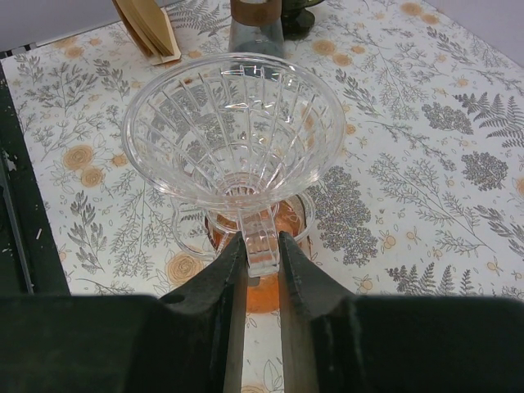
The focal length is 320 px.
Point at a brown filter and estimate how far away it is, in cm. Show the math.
Location: (250, 14)
Edges: (231, 13), (280, 13)
Span in pixels = 280 − 231 = 49 px
Actual span ≈ 6.6 cm
Depth = focal length × actual span ÷ span in pixels = 320 × 6.6 ÷ 49 = 43.1 cm
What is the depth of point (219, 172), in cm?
20.2
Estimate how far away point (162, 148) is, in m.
0.171
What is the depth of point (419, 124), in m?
0.441
